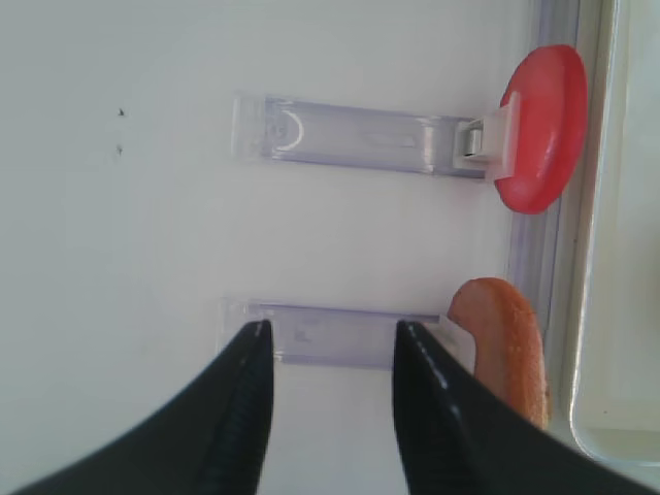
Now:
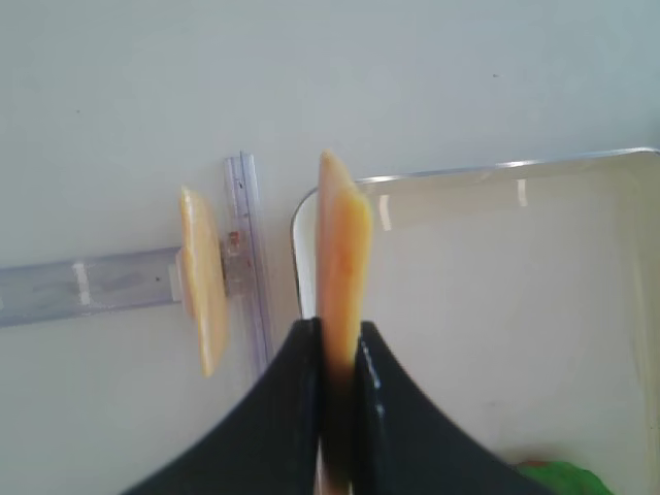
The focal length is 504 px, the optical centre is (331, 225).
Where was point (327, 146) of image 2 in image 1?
out of view
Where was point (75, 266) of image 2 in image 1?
out of view
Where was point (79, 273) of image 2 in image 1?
out of view
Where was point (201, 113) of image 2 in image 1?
out of view
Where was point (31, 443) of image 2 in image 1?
[300, 24]
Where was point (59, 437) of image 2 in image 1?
[329, 26]
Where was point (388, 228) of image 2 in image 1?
out of view
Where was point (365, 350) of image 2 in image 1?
on the gripper
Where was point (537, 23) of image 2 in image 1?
out of view
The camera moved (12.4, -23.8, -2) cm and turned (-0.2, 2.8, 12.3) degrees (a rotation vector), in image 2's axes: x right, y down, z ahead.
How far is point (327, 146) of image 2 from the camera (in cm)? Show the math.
Match in image 1: out of view, so can't triangulate
Depth ≈ 31.9 cm
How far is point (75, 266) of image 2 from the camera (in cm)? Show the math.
Match in image 1: out of view, so can't triangulate
Depth ≈ 30.4 cm
